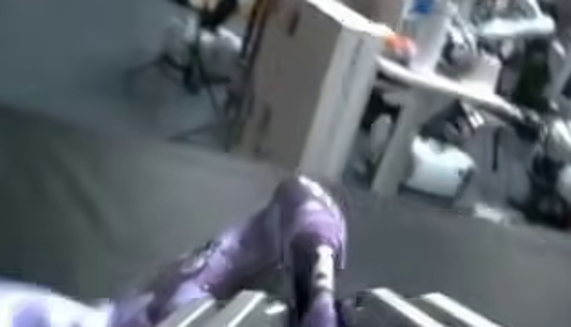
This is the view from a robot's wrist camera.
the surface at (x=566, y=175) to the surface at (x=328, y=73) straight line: 1.19 m.
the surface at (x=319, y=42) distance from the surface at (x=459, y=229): 0.95 m.
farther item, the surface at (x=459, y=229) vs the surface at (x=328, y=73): The surface at (x=328, y=73).
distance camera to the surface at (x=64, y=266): 0.39 m.
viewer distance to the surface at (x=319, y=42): 1.50 m.
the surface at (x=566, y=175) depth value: 2.14 m.
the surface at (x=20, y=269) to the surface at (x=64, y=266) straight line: 0.03 m.
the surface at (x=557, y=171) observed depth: 2.23 m.
